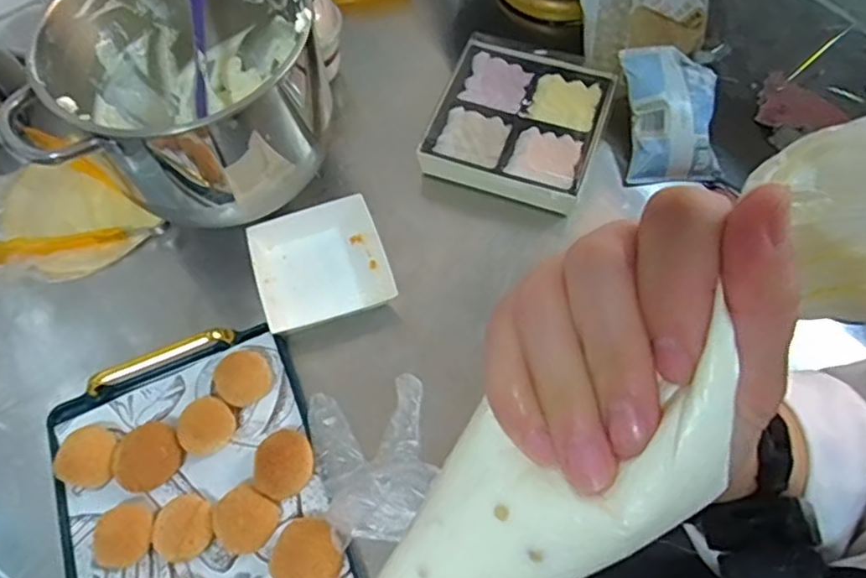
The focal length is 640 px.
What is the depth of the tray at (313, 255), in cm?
64.6
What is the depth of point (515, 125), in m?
0.684
